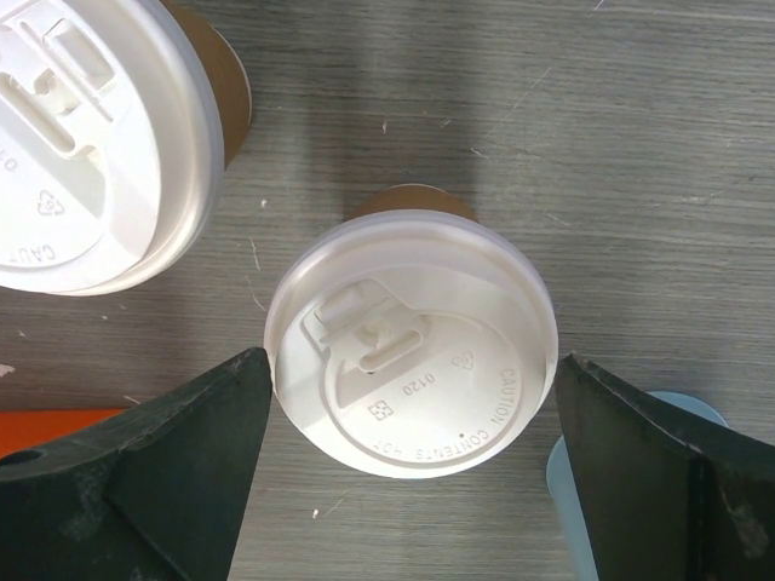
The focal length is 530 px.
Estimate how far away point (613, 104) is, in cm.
21.3
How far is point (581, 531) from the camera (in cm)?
25.9
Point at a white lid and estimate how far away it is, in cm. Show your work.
Position in the image: (412, 326)
Edge pixels: (275, 376), (553, 310)
Apparent span = sqrt((553 - 275)**2 + (376 - 310)**2) = 286 px
Real span ~ 7.8 cm
Distance from the camera = focal length * real span / apparent span = 530 * 7.8 / 286 = 14.5 cm
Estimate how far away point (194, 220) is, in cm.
13.6
